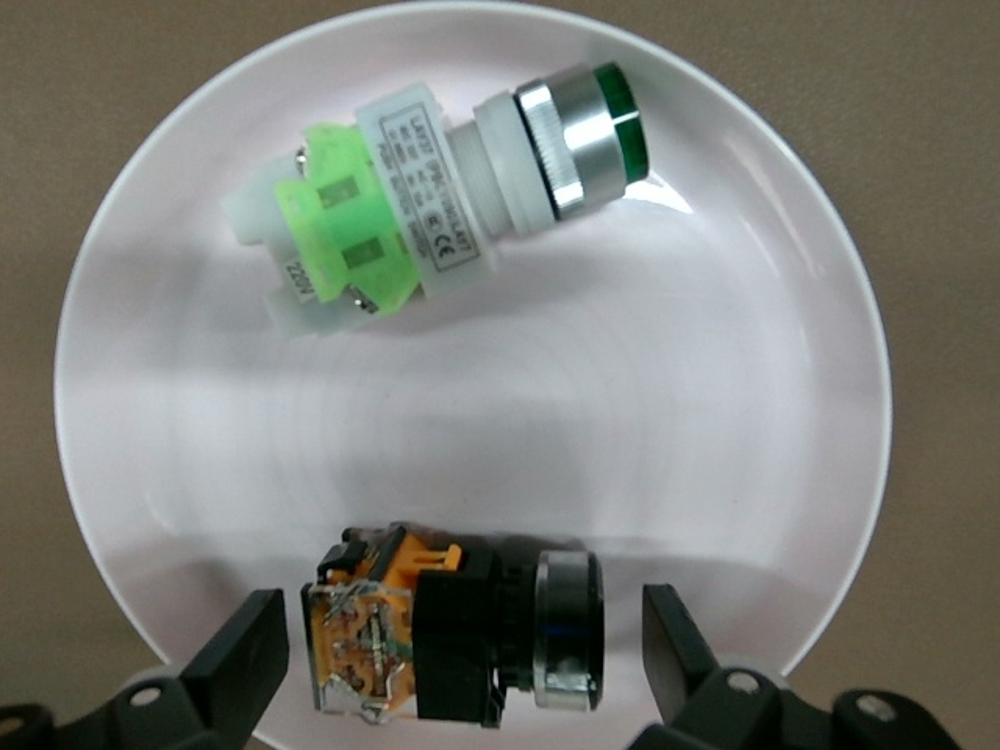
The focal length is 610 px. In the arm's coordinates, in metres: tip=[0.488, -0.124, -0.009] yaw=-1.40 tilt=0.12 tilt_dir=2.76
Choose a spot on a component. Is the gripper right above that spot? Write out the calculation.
Component: pixel (425, 625)
Going straight down, the gripper lands at: (463, 597)
Offset right in the picture ~ -0.004 m
Offset up in the picture ~ 0.012 m (measured in the arm's xy plane; from this camera angle, the point appears below the landing spot)
Picture right, in the arm's axes = (cos(yaw), sin(yaw)) = (cos(-1.40), sin(-1.40)) = (0.170, -0.985)
Picture up, in the arm's axes = (-sin(yaw), cos(yaw)) = (0.985, 0.170)
Move = offset right * picture right + offset up * picture up = -0.004 * (0.170, -0.985) + 0.012 * (0.985, 0.170) = (0.011, 0.006) m
Goal = tip + move = (0.488, -0.124) + (0.011, 0.006) = (0.499, -0.118) m
Length of the move = sqrt(0.011**2 + 0.006**2) = 0.013 m
Lined up (within 0.02 m)? 0.013 < 0.02, so yes
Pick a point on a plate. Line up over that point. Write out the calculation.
Plate: pixel (658, 391)
Going straight down, the gripper lands at: (463, 597)
Offset right in the picture ~ 0.049 m
Offset up in the picture ~ 0.059 m
Picture right, in the arm's axes = (cos(yaw), sin(yaw)) = (cos(-1.40), sin(-1.40)) = (0.170, -0.985)
Picture up, in the arm's axes = (-sin(yaw), cos(yaw)) = (0.985, 0.170)
Move = offset right * picture right + offset up * picture up = 0.049 * (0.170, -0.985) + 0.059 * (0.985, 0.170) = (0.066, -0.038) m
Goal = tip + move = (0.488, -0.124) + (0.066, -0.038) = (0.554, -0.162) m
Length of the move = sqrt(0.066**2 + (-0.038)**2) = 0.076 m
Lined up before moving (within 0.02 m)? 0.076 >= 0.02, so no
